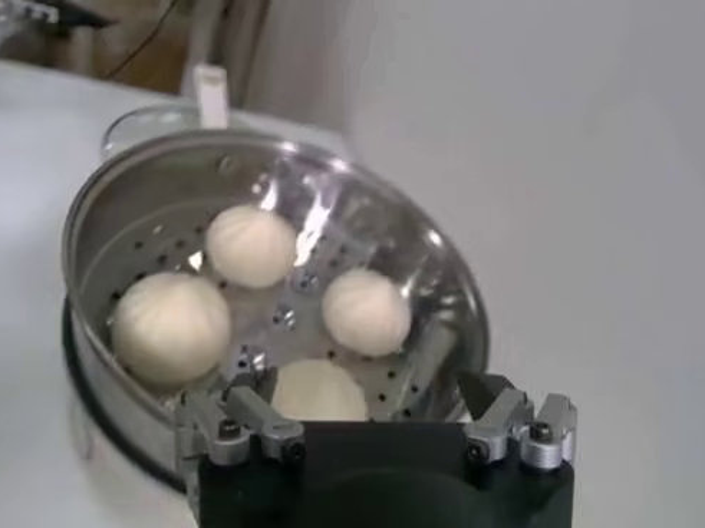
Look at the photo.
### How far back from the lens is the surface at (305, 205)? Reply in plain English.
The surface at (305, 205) appears at a camera distance of 44.6 cm.

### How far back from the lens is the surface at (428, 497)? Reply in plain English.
The surface at (428, 497) appears at a camera distance of 13.4 cm.

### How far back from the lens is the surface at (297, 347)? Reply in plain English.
The surface at (297, 347) appears at a camera distance of 39.4 cm.

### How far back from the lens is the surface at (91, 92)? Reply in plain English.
The surface at (91, 92) appears at a camera distance of 66.5 cm.

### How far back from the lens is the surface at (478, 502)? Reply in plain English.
The surface at (478, 502) appears at a camera distance of 13.5 cm.

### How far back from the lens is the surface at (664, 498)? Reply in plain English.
The surface at (664, 498) appears at a camera distance of 41.3 cm.

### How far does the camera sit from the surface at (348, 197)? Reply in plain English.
The estimated depth of the surface at (348, 197) from the camera is 44.0 cm.

